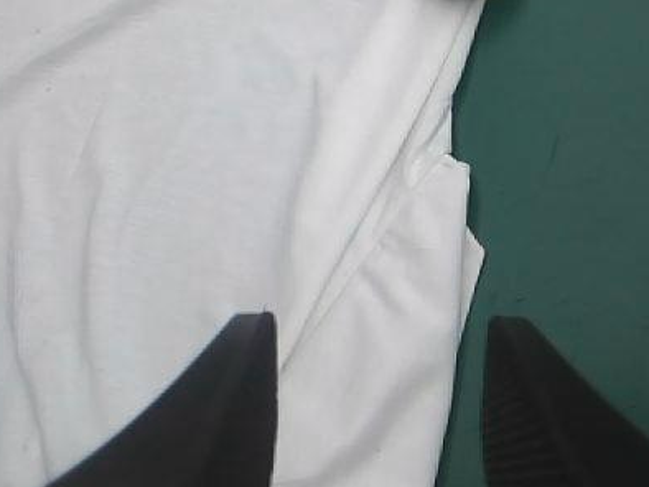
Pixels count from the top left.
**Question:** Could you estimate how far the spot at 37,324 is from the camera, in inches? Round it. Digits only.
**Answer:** 19

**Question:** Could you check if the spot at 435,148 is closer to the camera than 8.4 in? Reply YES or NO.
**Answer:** NO.

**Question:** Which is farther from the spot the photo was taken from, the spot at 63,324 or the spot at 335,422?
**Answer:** spot at 63,324

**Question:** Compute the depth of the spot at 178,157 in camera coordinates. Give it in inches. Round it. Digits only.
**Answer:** 19

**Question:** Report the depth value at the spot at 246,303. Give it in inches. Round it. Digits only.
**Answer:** 17

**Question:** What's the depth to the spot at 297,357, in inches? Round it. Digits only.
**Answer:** 17

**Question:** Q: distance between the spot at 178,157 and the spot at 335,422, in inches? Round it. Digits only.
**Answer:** 7

